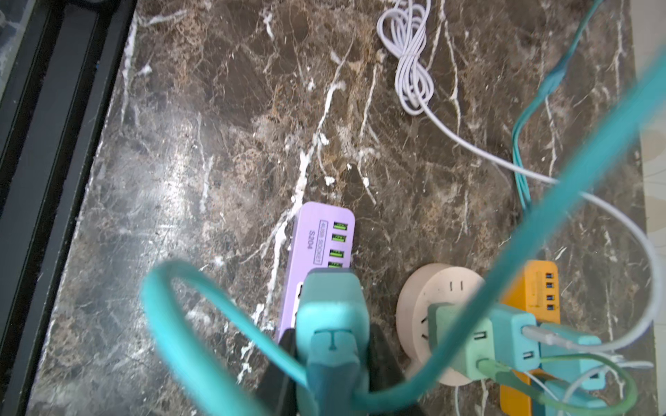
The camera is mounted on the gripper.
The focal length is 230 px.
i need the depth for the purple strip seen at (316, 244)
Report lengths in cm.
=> I'd say 19.0 centimeters.
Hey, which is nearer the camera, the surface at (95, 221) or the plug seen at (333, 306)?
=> The plug seen at (333, 306) is in front.
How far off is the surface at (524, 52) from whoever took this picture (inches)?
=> 12.9 inches, roughly.
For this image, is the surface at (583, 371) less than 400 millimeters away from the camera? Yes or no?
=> yes
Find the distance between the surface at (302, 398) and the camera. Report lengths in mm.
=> The camera is 63 millimeters from the surface at (302, 398).
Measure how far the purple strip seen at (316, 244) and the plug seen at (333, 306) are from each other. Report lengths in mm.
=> I'd say 109 millimeters.
